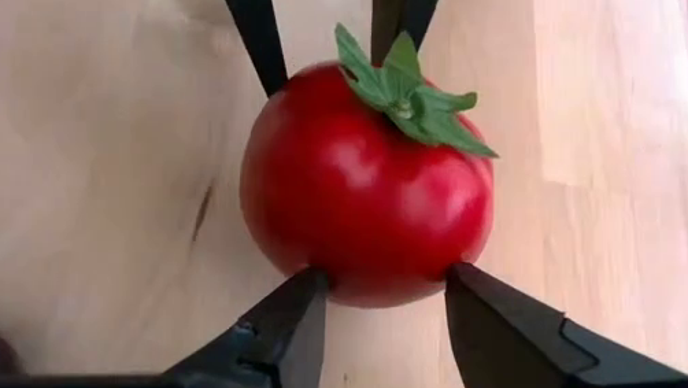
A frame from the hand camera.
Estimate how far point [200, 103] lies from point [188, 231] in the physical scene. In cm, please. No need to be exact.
5 cm.
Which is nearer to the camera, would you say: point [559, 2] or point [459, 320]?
Point [459, 320].
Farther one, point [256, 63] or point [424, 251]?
Point [256, 63].
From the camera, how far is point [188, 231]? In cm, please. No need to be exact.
16 cm.
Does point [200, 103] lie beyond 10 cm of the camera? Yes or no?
Yes.
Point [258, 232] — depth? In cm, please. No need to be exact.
11 cm.
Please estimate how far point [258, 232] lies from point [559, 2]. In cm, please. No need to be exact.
23 cm.
